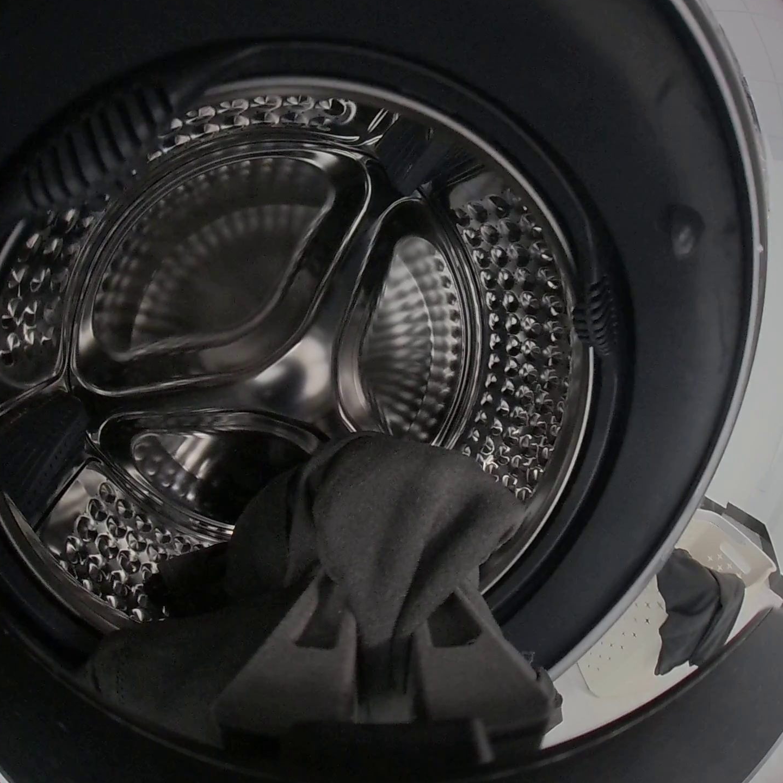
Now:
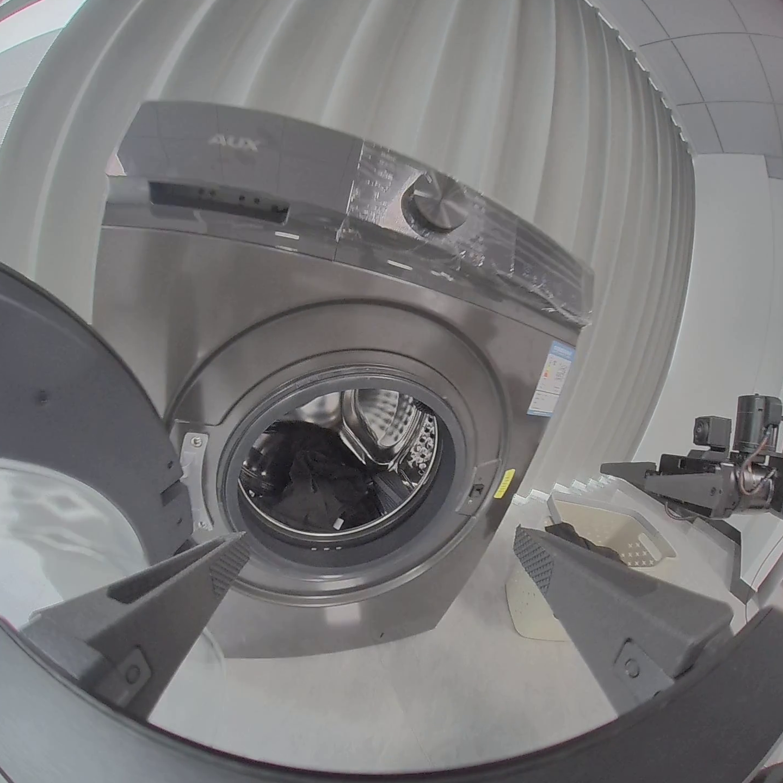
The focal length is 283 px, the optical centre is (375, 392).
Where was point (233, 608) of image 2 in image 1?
out of view
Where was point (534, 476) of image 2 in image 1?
hidden
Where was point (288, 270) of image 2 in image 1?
out of view
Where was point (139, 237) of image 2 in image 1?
out of view
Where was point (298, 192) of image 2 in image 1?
out of view
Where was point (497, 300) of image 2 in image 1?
out of view
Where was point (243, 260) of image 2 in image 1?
out of view
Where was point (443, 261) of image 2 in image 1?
out of view
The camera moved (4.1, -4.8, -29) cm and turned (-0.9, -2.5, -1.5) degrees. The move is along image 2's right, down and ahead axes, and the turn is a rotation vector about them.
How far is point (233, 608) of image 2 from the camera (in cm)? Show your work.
In image 1: out of view, so can't triangulate
Depth: about 34.0 cm
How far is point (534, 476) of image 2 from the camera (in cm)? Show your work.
In image 1: hidden, so can't triangulate
Depth: about 123.4 cm
